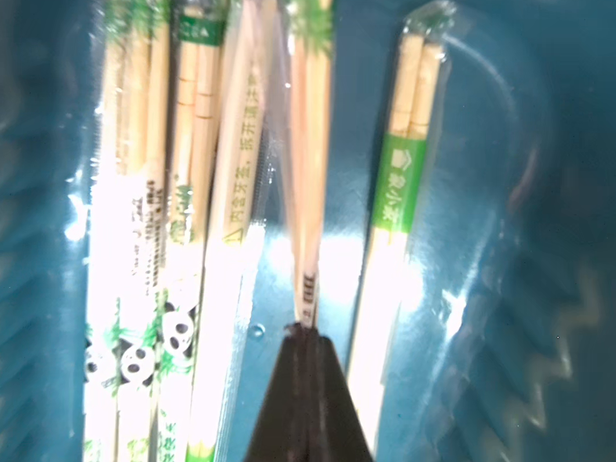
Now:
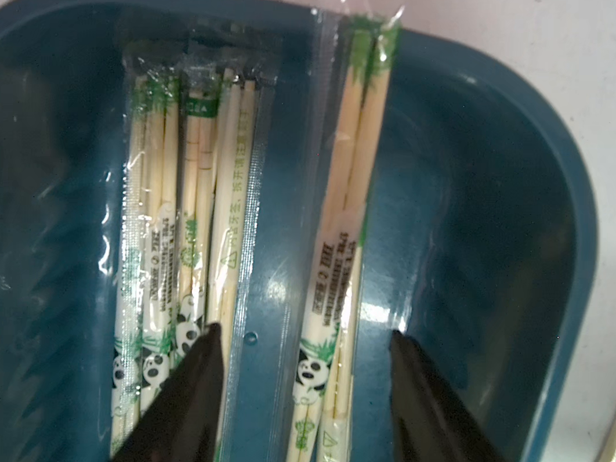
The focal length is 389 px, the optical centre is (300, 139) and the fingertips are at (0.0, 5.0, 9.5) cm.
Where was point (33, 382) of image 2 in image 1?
out of view
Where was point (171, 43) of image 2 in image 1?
out of view
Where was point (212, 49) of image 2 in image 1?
out of view
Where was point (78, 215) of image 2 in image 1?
[37, 168]
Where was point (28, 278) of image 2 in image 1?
out of view
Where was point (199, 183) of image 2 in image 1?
[196, 136]
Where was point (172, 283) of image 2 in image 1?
[159, 263]
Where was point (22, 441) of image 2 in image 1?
out of view
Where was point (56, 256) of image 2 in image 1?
[12, 218]
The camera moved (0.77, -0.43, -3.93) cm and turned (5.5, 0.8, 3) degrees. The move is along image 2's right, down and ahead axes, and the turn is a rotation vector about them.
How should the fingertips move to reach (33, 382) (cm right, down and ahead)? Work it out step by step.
Same point in image 1: out of view, so can't triangulate
Depth by eye ≈ 14.4 cm
Right of the camera ≈ -9.9 cm
Down from the camera ≈ 8.4 cm
From the fingertips = (right, down, depth) - fingertips = (-9.9, 8.4, 14.4) - (0.0, 5.0, 9.5) = (-9.9, 3.4, 4.9) cm
Is that point where the fingertips would close? no
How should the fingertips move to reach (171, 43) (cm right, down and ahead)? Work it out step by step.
Same point in image 1: out of view, so can't triangulate
Depth by eye ≈ 13.1 cm
Right of the camera ≈ -4.3 cm
Down from the camera ≈ -3.0 cm
From the fingertips = (right, down, depth) - fingertips = (-4.3, -3.0, 13.1) - (0.0, 5.0, 9.5) = (-4.3, -8.0, 3.6) cm
Is that point where the fingertips would close? no
